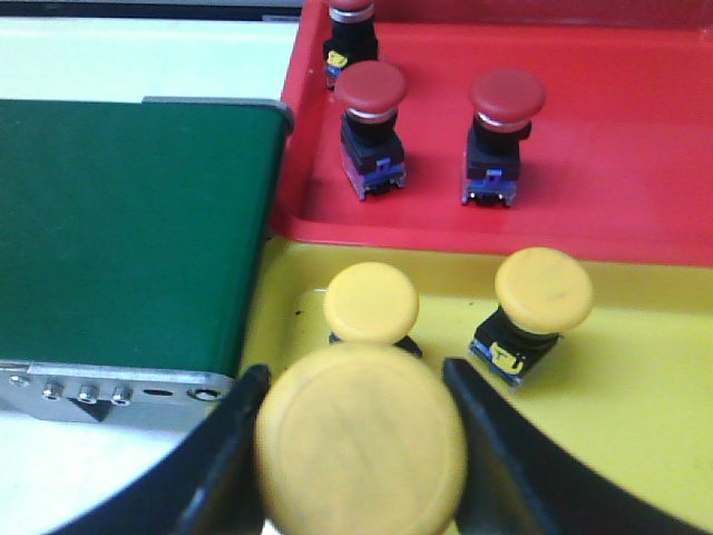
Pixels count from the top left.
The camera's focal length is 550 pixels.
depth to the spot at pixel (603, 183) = 13 inches
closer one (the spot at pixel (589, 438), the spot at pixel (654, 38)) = The spot at pixel (589, 438)
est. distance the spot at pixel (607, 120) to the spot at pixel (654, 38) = 4 inches
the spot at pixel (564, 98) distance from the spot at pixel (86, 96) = 14 inches
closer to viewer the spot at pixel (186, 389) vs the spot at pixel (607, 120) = The spot at pixel (186, 389)
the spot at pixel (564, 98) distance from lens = 15 inches
